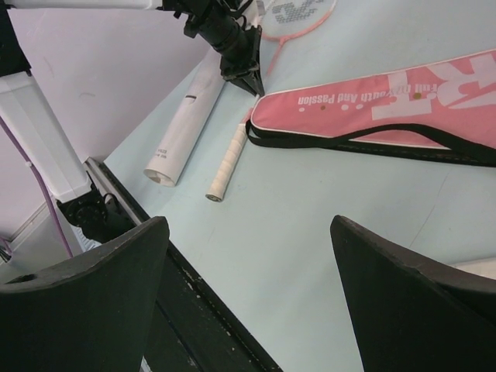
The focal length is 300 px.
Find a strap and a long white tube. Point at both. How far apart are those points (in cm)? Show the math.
Strap: at (484, 154), depth: about 38.0 cm
Long white tube: at (164, 168), depth: about 56.8 cm
Gap in the image plane: about 45.8 cm
Depth gap = 56.8 - 38.0 = 18.8 cm
Straight-line distance = sqrt(gap in the image plane^2 + depth gap^2) = sqrt(45.8^2 + 18.8^2) = 49.5 cm
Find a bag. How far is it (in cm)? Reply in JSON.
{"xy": [429, 111], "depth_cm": 44.1}
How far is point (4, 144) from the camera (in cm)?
67.3
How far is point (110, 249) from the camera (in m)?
0.099
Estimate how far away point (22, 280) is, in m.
0.073
